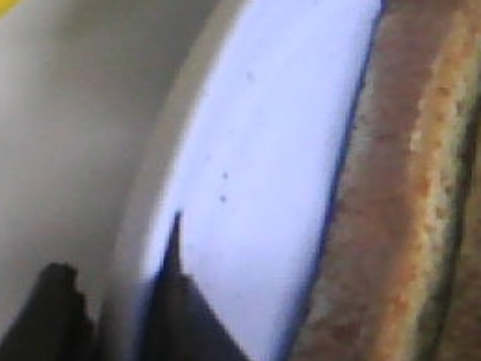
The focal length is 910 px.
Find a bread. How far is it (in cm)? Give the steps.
Location: (361, 348)
Opposite edges: (336, 188), (455, 219)
Apparent size = √((455 - 336)² + (219 - 188)²) = 123 px
Actual size ≈ 2.3 cm
Distance = focal length × actual size / apparent size = 910 × 2.3 / 123 = 17.0 cm
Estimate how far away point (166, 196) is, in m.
0.113
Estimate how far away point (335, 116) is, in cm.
18.6
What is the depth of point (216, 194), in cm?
16.3
